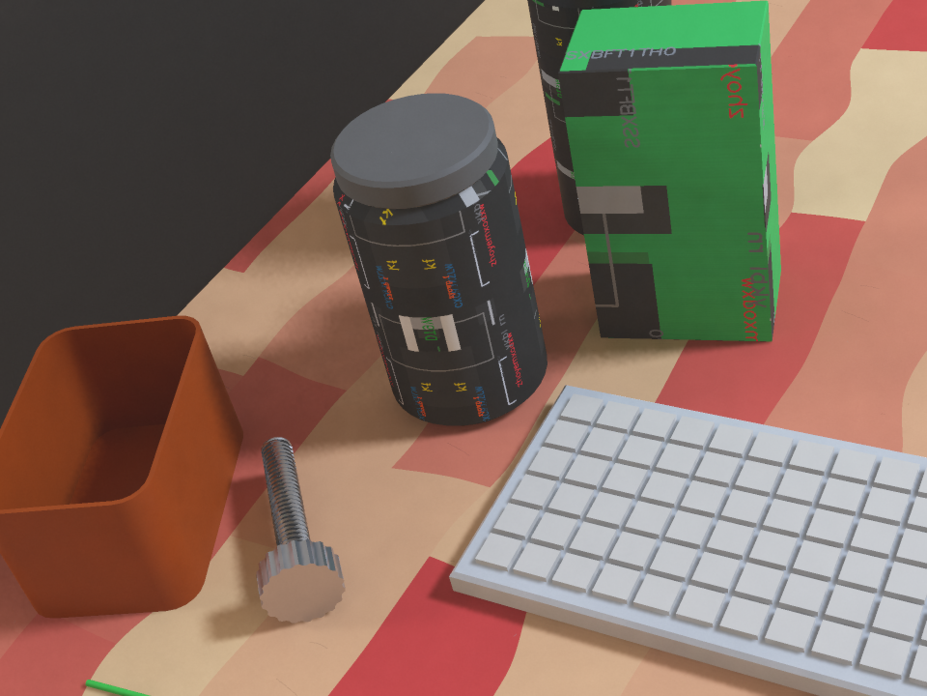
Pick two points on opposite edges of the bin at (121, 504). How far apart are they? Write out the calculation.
Physical span ≈ 14.9 cm
Opposite edges: (121, 322), (121, 613)
Span in the image = 613 - 322 = 291 px
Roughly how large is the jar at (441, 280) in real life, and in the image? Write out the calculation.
Physical span ≈ 16.6 cm
Opposite edges: (405, 96), (470, 424)
Span in the image = sqrt((470 - 405)^2 + (424 - 96)^2) = 334 px
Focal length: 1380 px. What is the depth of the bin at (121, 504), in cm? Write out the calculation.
Distance = focal length * physical span / span in the image = 1380 * 14.9 / 291 = 70.7 cm
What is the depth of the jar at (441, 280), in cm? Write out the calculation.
Distance = focal length * physical span / span in the image = 1380 * 16.6 / 334 = 68.6 cm
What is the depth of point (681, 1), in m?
1.001
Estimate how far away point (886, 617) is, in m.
0.552
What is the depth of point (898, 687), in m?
0.530
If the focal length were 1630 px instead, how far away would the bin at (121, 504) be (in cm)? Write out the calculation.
Distance = focal length * physical span / span in the image = 1630 * 14.9 / 291 = 83.5 cm
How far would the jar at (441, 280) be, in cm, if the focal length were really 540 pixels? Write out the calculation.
Distance = focal length * physical span / span in the image = 540 * 16.6 / 334 = 26.8 cm
